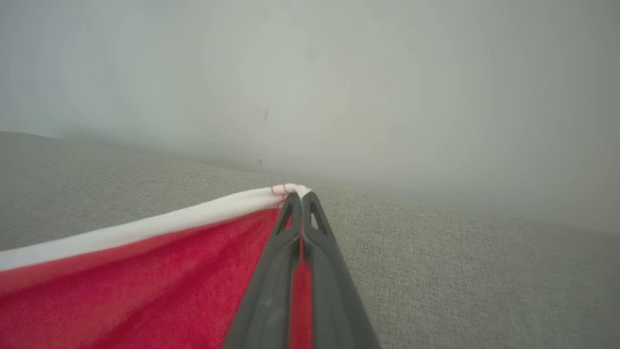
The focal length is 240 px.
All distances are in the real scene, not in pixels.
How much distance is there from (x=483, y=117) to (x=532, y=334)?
213mm

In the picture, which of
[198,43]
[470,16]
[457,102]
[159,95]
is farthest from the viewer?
[159,95]

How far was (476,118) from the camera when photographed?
25.1 cm

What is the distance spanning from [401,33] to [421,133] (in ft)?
0.361

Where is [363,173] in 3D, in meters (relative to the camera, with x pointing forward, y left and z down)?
(0.348, -0.078, -0.029)

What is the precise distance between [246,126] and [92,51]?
10.81 inches

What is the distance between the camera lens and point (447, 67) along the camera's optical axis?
0.231 m

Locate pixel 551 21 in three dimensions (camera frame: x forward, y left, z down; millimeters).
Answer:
(183, -203, -145)

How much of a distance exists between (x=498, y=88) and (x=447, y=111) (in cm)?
4.8

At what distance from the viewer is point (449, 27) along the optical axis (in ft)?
0.691

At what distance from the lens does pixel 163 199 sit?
0.783ft

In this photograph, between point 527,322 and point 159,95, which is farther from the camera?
point 159,95

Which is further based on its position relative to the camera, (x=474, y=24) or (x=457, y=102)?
(x=457, y=102)

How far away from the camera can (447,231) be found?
18.6 cm

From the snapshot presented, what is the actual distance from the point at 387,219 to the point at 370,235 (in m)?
0.025

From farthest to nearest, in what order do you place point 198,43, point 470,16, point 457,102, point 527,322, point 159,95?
point 159,95, point 198,43, point 457,102, point 470,16, point 527,322

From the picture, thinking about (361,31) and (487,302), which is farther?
(361,31)

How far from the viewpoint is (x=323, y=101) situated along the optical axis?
295mm

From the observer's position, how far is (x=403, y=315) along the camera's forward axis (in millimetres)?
137

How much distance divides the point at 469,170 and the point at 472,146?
0.112 ft

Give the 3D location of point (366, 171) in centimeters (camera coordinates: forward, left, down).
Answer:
(34.4, -8.2, -3.2)

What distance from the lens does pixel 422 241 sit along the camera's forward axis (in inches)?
7.01

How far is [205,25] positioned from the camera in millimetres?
278
